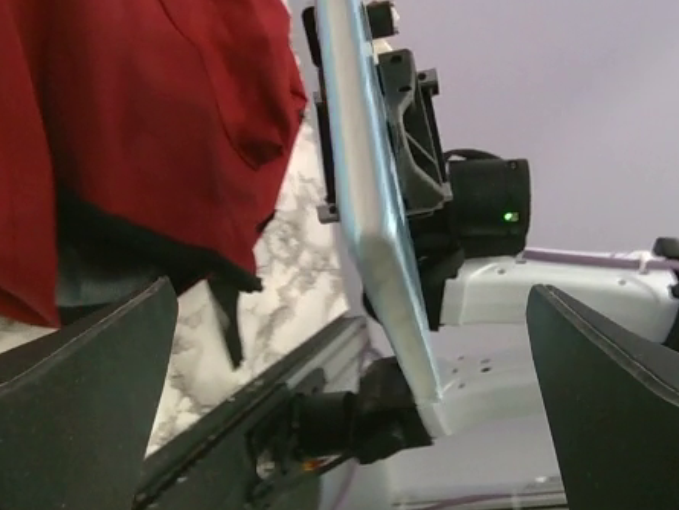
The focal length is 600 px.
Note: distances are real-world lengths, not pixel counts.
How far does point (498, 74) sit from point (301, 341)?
44.7 cm

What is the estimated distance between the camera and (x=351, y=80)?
0.535ft

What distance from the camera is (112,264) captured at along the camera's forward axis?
0.352 metres

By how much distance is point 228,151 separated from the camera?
0.424 meters

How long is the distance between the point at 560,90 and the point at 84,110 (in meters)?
0.658

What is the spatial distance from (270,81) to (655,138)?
0.547 meters

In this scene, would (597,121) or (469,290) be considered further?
(597,121)

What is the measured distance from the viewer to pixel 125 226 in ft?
0.921

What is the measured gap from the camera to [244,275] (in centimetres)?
31.5

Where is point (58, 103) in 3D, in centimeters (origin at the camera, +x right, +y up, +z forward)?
(-13.5, 7.3, 29.1)

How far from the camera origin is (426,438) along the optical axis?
0.557 meters

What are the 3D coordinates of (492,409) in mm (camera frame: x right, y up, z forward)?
(130, -131, 506)

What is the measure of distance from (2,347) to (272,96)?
0.803 feet

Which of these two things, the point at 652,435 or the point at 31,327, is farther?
the point at 31,327

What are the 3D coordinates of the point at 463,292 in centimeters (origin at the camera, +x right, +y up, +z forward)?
(9.1, -2.7, 43.7)

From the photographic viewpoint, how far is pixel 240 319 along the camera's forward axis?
0.568m

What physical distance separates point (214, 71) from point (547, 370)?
353 mm

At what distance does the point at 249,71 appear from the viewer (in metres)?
0.440

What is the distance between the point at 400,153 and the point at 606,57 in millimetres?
599

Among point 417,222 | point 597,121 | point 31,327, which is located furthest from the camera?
point 597,121

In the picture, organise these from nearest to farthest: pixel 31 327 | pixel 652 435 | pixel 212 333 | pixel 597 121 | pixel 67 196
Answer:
pixel 652 435, pixel 67 196, pixel 31 327, pixel 212 333, pixel 597 121

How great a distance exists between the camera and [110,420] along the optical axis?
0.117 metres

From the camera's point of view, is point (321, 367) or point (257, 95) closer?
point (257, 95)
